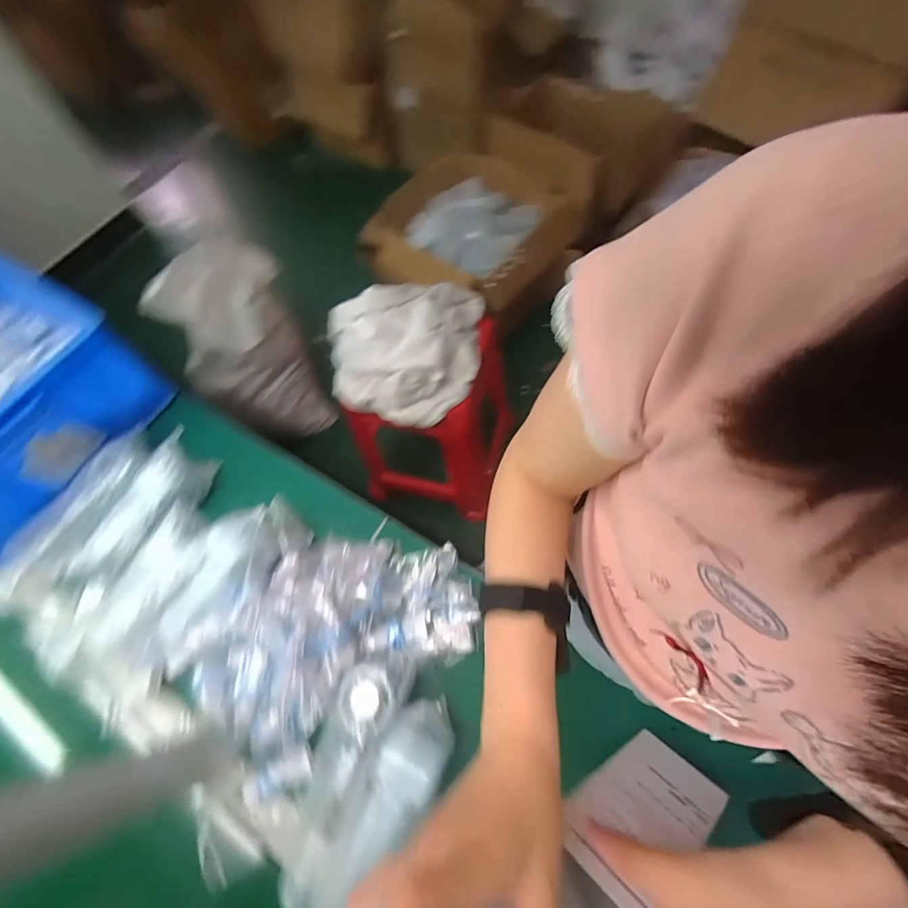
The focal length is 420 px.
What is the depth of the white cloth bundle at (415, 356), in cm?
85.7
